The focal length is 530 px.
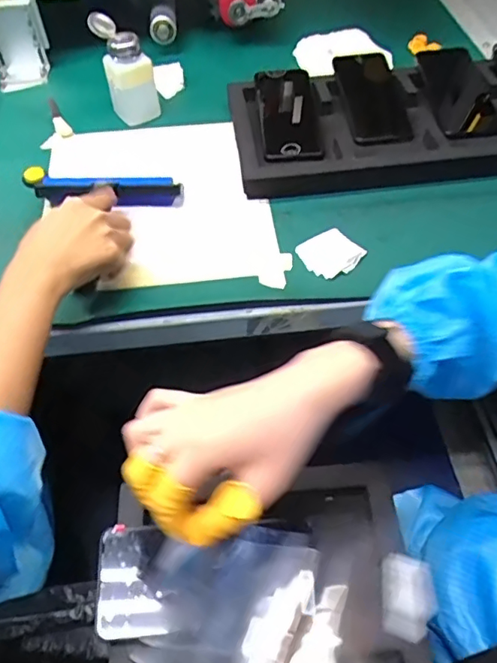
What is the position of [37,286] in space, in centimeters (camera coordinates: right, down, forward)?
(-17.2, -3.7, 43.1)

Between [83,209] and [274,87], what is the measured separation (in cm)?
80.5

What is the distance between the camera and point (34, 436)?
0.381m

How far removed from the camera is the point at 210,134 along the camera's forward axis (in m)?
0.739

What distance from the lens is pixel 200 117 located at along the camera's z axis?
0.781 metres

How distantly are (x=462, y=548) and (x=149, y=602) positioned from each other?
281mm

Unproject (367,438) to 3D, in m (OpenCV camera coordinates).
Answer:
(0.264, 0.238, 1.174)

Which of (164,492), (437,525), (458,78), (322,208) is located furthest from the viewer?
(458,78)

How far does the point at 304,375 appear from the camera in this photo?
0.329 metres

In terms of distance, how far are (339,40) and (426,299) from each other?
2.360ft

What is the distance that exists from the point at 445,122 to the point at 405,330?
0.750 meters

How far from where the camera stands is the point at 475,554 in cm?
46.2

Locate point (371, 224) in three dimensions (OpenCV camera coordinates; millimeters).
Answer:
(146, -126, 628)

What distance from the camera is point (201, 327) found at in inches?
21.39

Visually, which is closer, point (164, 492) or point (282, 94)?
point (164, 492)

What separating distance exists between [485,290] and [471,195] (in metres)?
0.348

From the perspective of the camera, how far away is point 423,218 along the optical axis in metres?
0.635

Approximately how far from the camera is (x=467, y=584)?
18.02 inches

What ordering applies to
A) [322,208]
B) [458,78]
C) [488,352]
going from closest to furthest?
[488,352] < [322,208] < [458,78]

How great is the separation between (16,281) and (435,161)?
474 mm

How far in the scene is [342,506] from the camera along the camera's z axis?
43.5 centimetres

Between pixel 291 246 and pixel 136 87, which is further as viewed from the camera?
pixel 136 87

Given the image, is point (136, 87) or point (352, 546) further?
point (136, 87)
